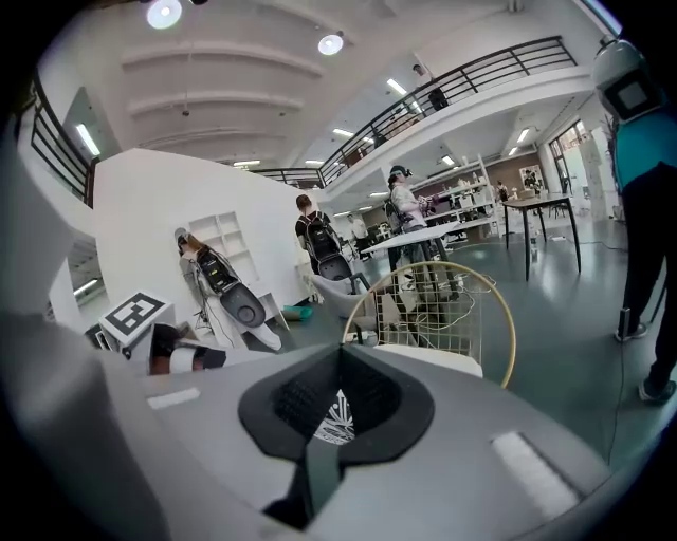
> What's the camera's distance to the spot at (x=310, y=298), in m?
About 2.841 meters.
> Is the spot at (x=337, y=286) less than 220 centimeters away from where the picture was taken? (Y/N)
Y.
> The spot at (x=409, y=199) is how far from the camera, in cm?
About 168.1 centimeters.
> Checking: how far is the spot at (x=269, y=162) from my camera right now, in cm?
About 649.1 centimeters.
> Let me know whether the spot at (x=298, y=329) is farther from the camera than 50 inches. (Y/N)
Y.
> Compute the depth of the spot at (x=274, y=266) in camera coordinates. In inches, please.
About 96.5 inches.
